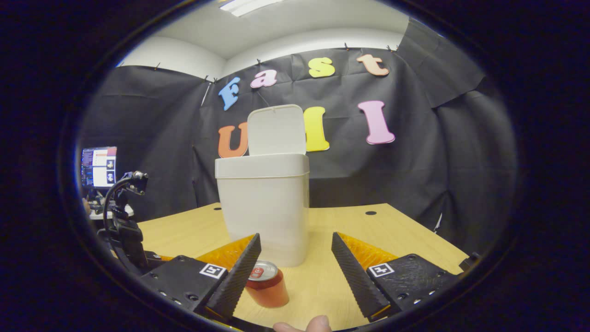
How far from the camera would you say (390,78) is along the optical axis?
62.0 centimetres

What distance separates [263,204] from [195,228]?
0.460 meters

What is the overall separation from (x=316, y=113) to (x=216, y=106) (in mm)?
927

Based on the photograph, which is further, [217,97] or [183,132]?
[217,97]

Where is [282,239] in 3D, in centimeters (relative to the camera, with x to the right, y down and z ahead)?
(-2.8, 15.9, 27.1)

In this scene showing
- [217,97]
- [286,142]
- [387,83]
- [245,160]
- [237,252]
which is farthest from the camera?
[217,97]

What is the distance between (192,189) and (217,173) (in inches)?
40.88

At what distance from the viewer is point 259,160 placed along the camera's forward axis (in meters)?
0.262

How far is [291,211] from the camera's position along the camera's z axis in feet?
0.877

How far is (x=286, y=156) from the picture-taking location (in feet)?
0.853

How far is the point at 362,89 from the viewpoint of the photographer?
716 millimetres

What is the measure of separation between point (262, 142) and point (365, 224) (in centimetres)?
50.7

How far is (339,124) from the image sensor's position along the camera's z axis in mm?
759

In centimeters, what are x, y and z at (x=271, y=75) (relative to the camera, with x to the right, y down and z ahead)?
(-20.3, -86.1, 93.1)

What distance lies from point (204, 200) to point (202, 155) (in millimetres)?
432

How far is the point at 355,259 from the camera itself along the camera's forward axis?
8.4 centimetres

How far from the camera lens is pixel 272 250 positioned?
0.902ft

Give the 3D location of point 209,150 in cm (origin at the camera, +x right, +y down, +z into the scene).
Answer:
(-70.7, -18.3, 102.8)

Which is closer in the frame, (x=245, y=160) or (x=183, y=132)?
(x=245, y=160)

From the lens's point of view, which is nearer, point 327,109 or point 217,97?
point 327,109

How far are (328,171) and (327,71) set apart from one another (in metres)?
0.796

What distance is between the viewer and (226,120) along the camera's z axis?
1010 millimetres

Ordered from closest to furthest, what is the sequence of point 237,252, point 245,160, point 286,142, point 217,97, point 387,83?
point 237,252, point 245,160, point 286,142, point 387,83, point 217,97
